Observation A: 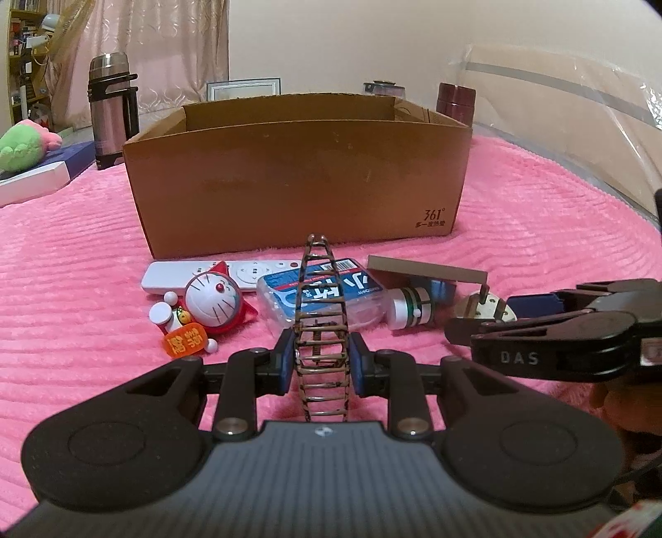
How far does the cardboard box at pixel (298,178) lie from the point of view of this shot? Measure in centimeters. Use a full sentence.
The cardboard box at pixel (298,178) appears at a camera distance of 26.5 cm.
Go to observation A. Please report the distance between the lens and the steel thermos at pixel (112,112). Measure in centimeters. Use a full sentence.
The distance between the lens and the steel thermos at pixel (112,112) is 52.9 cm.
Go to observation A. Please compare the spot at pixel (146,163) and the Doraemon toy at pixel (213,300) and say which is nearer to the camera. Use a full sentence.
Of the Doraemon toy at pixel (213,300) and the spot at pixel (146,163), the one nearer the lens is the Doraemon toy at pixel (213,300).
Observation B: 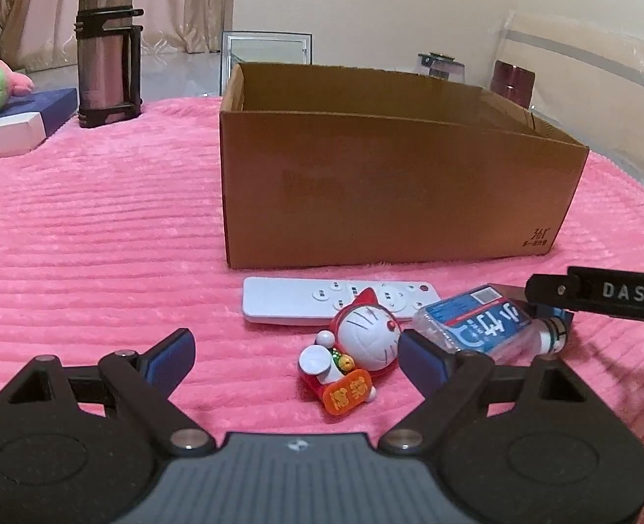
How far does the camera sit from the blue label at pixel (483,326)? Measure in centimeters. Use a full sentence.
The blue label at pixel (483,326) lies at roughly 21.4 cm from the camera.
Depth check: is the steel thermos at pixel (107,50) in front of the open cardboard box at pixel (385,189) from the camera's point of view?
no
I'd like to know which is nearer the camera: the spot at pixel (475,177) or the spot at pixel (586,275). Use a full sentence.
Measured from the camera, the closer of the spot at pixel (475,177) and the spot at pixel (586,275) is the spot at pixel (586,275).
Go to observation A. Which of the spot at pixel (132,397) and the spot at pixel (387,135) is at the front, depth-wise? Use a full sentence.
The nearer to the camera, of the spot at pixel (132,397) and the spot at pixel (387,135), is the spot at pixel (132,397).
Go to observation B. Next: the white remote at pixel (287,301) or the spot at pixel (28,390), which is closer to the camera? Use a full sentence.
Comparing the white remote at pixel (287,301) and the spot at pixel (28,390), the smaller distance from the camera belongs to the spot at pixel (28,390).
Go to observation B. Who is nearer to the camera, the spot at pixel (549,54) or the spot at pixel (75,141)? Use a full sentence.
Comparing how far the spot at pixel (549,54) and the spot at pixel (75,141) are from the camera, the nearer is the spot at pixel (75,141).
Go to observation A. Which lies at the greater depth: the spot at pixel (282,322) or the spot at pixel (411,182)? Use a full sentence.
Seen from the camera, of the spot at pixel (282,322) and the spot at pixel (411,182) the further one is the spot at pixel (411,182).
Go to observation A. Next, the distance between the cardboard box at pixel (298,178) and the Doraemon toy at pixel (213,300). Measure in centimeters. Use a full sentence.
A straight line from the cardboard box at pixel (298,178) to the Doraemon toy at pixel (213,300) would be 13.1 cm long.
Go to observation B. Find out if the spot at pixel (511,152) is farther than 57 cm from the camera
no
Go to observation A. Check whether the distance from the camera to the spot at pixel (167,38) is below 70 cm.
no
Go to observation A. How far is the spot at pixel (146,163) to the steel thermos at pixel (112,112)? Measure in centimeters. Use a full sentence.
The straight-line distance between the spot at pixel (146,163) and the steel thermos at pixel (112,112) is 51.8 cm.
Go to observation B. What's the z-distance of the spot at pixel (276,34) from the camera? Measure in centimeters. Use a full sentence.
The camera is separated from the spot at pixel (276,34) by 73.9 cm.
